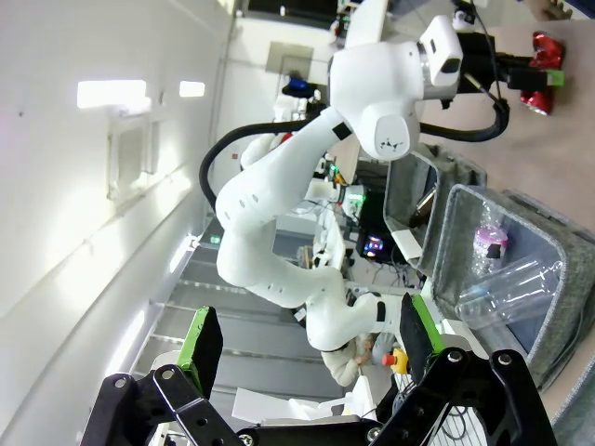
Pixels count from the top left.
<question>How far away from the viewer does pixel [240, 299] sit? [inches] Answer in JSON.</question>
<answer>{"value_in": 176.2}</answer>
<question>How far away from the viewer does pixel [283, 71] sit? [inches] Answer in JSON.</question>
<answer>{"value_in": 211.6}</answer>
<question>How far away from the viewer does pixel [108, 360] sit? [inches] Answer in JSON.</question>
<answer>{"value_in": 102.4}</answer>
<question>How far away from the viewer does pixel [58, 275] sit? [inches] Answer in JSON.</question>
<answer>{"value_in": 72.9}</answer>
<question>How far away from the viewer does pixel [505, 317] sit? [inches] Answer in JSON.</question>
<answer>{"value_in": 17.8}</answer>
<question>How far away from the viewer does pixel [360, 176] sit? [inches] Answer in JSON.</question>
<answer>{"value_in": 79.6}</answer>
